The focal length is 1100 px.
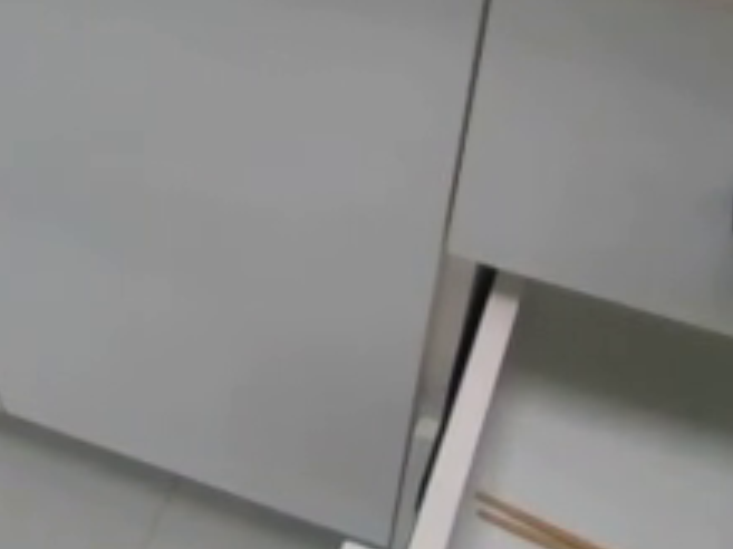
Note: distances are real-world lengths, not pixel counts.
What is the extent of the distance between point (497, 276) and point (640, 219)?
0.127m

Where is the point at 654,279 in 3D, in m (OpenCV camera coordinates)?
(0.134, 0.001, 0.523)

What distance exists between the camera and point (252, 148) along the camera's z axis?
0.522m

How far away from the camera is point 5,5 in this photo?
493 mm

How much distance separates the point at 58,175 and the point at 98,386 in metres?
0.238

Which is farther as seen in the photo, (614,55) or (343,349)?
(343,349)

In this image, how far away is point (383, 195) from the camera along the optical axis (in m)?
0.521

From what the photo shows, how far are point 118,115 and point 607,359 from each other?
1.199 feet

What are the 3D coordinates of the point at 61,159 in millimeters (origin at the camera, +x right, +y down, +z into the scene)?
(-166, -63, 576)

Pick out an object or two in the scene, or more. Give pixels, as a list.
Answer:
- open drawer [480,483]

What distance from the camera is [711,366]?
0.735 m

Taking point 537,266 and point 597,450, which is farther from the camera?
point 597,450

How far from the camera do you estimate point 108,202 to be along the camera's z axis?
59.4cm

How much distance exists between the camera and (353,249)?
0.562 metres

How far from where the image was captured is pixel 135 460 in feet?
3.093

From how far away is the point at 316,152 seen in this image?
1.670 feet

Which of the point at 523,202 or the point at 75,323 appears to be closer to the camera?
the point at 523,202

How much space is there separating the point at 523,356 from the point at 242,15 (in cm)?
34.6
